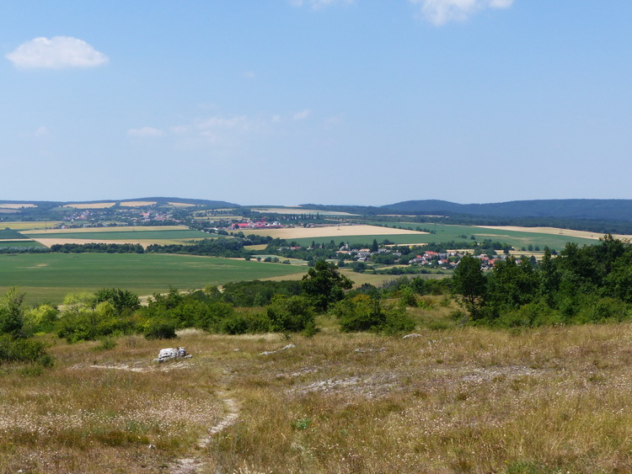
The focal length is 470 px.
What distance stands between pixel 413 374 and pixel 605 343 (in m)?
8.24

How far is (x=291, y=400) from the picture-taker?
50.3 feet

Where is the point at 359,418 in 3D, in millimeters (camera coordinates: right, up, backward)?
(1160, -4843, -12430)

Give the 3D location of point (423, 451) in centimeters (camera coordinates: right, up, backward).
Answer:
(212, -425, -919)

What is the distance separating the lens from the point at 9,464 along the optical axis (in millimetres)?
8781

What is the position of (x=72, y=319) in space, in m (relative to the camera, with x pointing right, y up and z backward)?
(-24.66, -8.35, -47.00)

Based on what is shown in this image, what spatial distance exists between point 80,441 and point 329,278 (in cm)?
4191

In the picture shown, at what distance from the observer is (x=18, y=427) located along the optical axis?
1100 centimetres

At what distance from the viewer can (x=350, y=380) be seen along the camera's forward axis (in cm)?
1792

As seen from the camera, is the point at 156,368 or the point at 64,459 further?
the point at 156,368

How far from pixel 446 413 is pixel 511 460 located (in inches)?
146

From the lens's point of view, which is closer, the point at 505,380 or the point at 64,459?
the point at 64,459

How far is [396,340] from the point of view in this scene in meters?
27.3

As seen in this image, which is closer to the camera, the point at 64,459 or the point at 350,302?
the point at 64,459

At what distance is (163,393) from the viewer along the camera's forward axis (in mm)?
15773

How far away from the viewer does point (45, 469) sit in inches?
344

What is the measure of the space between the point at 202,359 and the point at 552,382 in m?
18.1

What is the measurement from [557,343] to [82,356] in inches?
1086

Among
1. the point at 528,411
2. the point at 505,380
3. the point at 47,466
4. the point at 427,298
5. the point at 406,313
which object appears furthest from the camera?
the point at 427,298

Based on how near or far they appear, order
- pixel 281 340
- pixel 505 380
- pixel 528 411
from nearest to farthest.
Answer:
pixel 528 411 → pixel 505 380 → pixel 281 340

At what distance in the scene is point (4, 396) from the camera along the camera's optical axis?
594 inches

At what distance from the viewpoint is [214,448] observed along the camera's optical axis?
10.6 meters

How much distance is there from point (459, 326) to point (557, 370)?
69.2 feet
